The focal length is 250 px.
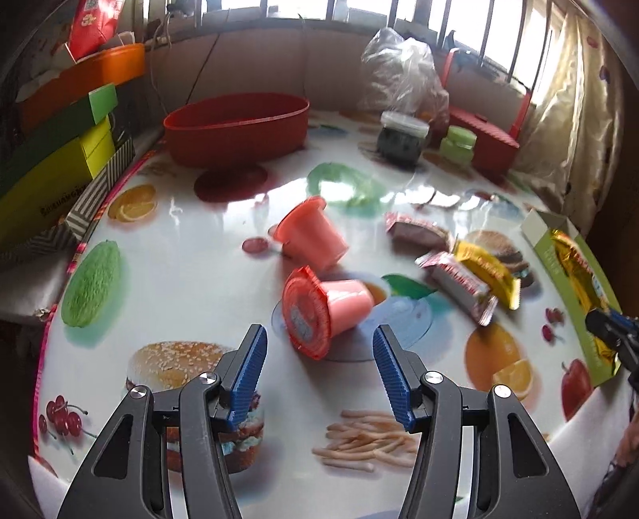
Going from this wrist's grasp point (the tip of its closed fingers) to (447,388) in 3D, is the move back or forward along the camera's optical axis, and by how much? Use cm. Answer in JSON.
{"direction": "back", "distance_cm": 6.3}

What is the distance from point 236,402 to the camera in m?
0.07

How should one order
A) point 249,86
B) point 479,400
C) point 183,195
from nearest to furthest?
1. point 479,400
2. point 183,195
3. point 249,86

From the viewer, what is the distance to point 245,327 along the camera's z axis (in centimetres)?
14.5

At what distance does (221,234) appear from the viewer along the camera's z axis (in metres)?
0.19

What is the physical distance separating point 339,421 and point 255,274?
0.369 feet

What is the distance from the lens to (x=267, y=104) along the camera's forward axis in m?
0.36

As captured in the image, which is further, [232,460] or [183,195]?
[183,195]

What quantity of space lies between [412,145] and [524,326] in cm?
26.7

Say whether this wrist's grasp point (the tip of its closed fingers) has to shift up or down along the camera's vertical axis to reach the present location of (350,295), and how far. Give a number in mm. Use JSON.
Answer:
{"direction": "up", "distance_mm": 20}

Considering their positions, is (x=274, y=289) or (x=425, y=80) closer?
(x=274, y=289)

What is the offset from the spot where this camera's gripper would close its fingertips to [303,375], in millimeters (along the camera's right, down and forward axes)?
(-8, 27, 0)

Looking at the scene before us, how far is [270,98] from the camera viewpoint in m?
0.35

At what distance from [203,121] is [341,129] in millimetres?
242

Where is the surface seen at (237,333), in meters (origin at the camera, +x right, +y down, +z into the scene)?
(-0.049, 0.040, 0.142)

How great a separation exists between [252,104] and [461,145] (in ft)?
1.19

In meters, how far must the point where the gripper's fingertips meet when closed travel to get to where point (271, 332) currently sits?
0.03

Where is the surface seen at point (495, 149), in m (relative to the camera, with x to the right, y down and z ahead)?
(0.345, -0.230, 0.340)

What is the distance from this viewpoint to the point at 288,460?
0.327 feet

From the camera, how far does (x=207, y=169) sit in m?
0.26

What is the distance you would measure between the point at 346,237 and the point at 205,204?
138 millimetres

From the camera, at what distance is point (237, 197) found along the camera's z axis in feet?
0.74

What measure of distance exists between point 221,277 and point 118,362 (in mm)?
99

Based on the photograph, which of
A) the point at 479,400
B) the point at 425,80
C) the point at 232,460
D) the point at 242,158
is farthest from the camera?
the point at 425,80

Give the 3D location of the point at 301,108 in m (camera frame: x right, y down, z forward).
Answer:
(-0.025, -0.245, 0.320)

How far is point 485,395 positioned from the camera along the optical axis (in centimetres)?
6.6

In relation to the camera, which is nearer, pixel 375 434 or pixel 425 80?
pixel 375 434
